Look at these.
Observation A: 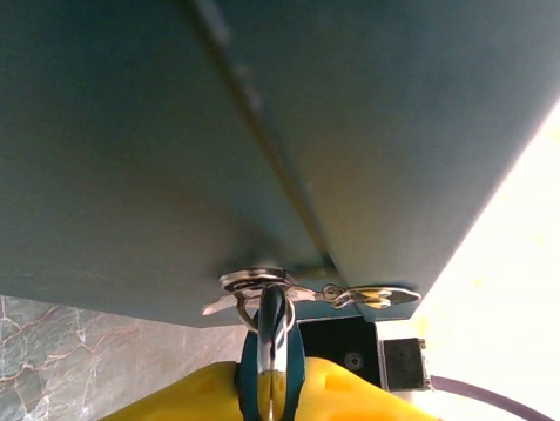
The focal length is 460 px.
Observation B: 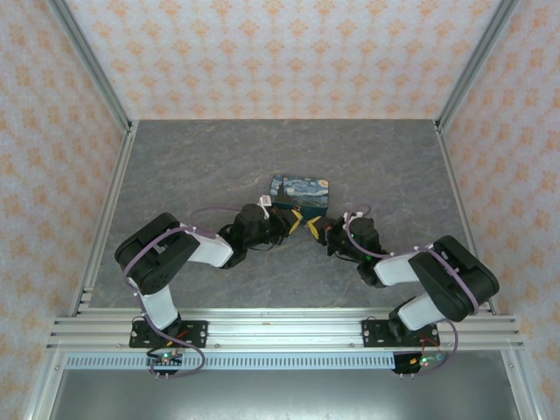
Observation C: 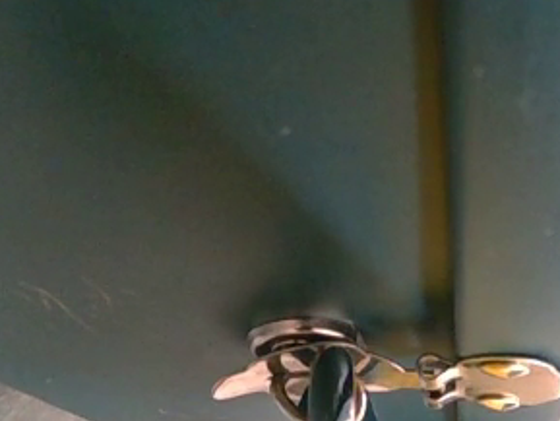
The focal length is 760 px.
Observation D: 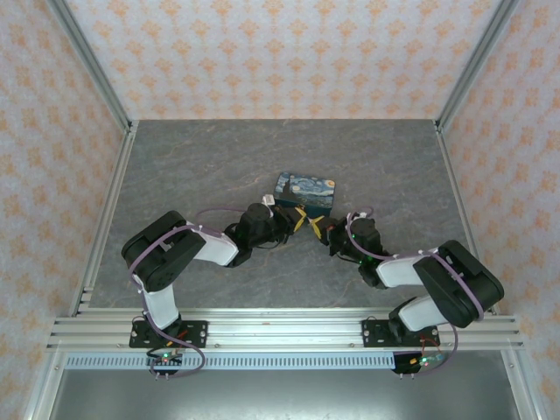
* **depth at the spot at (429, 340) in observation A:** 614 millimeters
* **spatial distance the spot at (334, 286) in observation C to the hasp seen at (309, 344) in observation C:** 12 millimeters
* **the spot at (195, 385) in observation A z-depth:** 80 millimeters
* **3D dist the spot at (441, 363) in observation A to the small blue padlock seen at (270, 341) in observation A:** 603 millimeters
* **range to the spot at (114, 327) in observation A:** 181 millimeters
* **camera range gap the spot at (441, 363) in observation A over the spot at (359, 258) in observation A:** 529 millimeters
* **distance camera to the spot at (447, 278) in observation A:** 625 millimeters
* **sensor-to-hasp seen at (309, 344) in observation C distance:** 82 millimeters
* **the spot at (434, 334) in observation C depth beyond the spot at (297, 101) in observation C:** 29 millimeters
